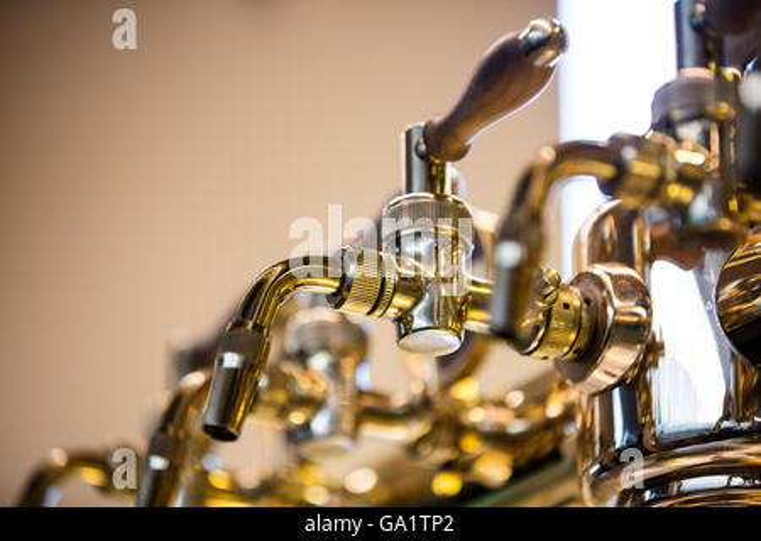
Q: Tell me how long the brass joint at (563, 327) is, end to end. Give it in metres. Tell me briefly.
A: About 0.035 m.
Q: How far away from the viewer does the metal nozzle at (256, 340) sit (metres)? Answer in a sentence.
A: The metal nozzle at (256, 340) sits about 0.754 m away.
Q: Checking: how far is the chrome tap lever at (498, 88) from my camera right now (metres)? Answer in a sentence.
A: Its depth is about 0.734 m.
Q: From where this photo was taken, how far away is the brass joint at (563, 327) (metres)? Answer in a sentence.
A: The depth is 0.783 m.
